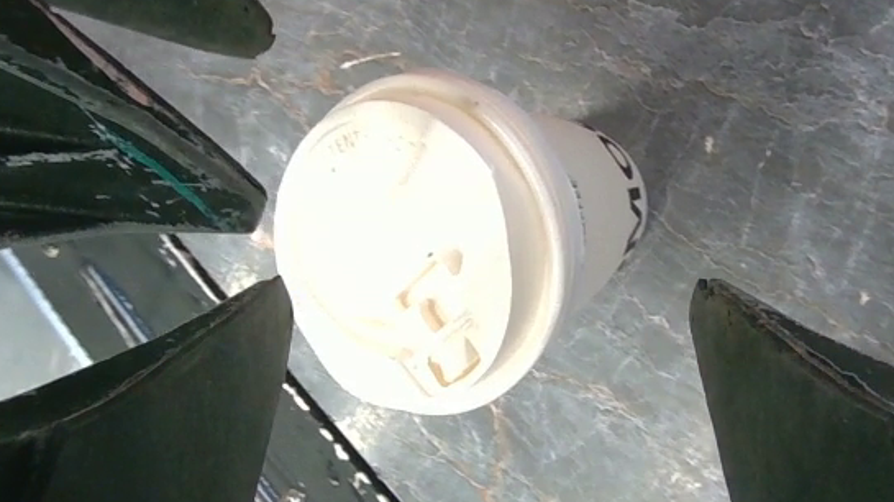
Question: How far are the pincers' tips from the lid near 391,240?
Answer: Around 38 mm

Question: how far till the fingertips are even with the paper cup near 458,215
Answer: Around 23 mm

